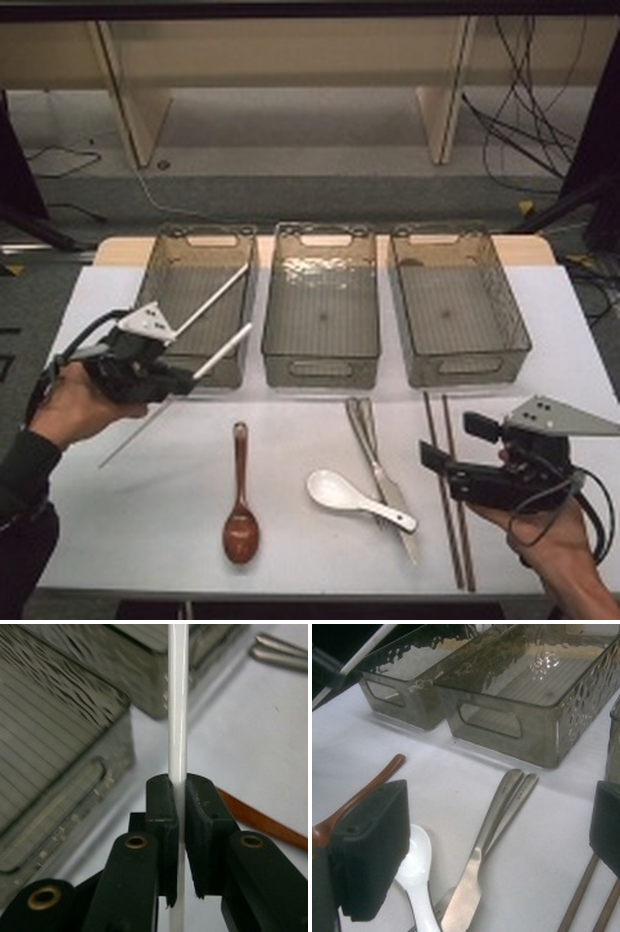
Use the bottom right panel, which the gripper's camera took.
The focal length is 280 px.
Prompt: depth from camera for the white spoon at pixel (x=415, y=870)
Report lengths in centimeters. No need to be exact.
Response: 23 cm

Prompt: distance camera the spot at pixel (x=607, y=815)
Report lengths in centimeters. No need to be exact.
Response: 9 cm

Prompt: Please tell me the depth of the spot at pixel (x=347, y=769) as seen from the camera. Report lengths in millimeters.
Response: 373 mm

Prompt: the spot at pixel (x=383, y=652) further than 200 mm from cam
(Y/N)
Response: Y

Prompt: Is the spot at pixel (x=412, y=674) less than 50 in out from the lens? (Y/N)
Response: Y

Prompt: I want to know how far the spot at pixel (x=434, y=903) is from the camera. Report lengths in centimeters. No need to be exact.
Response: 22 cm

